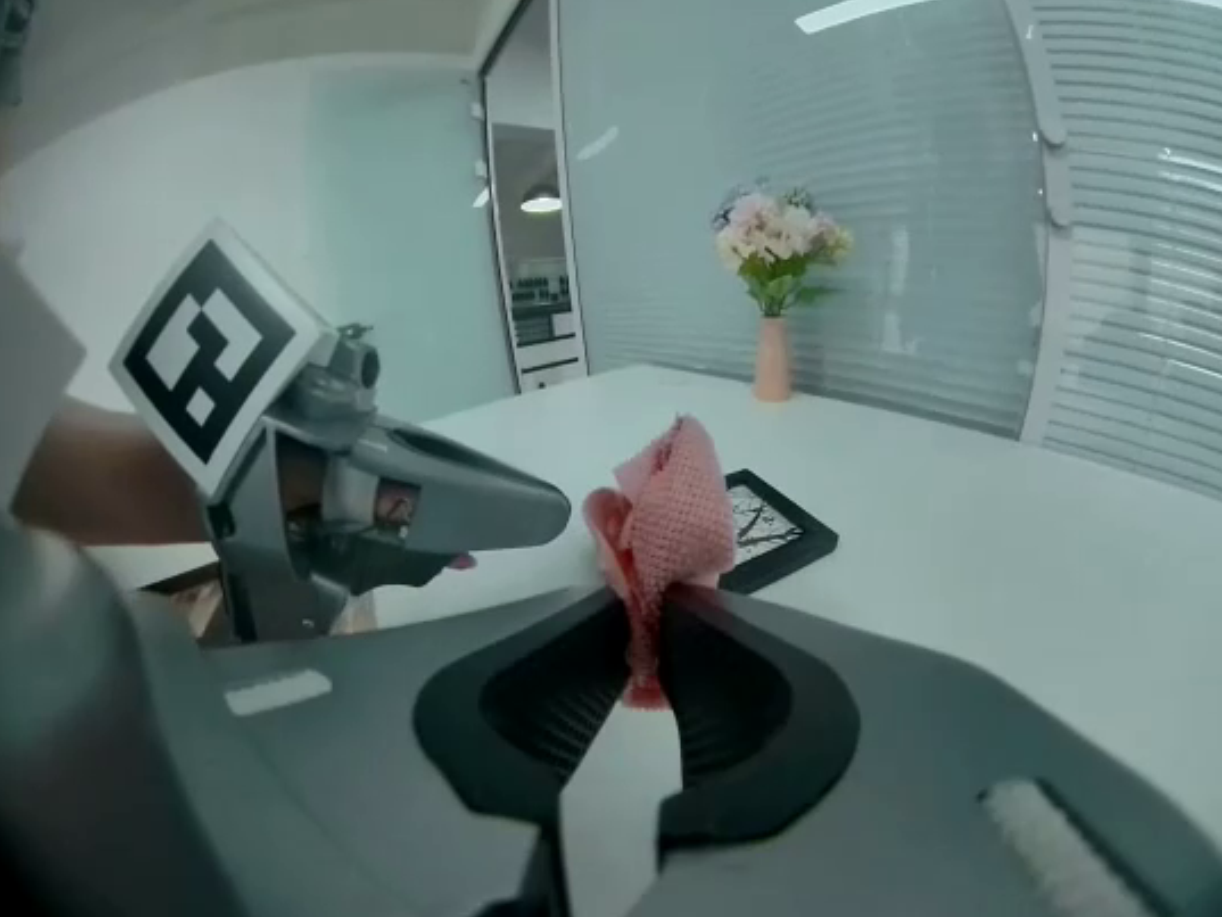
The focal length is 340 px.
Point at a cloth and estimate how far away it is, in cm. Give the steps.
Pixel: (663, 510)
Endpoints: (606, 576), (733, 549)
Size in the image = √((733 − 606)² + (576 − 549)²) = 130 px
Physical size ≈ 4.1 cm
Distance = focal length × physical size ÷ size in the image = 340 × 4.1 ÷ 130 = 10.7 cm
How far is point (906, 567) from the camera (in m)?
0.188
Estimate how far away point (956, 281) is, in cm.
33.5
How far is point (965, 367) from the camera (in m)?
0.354
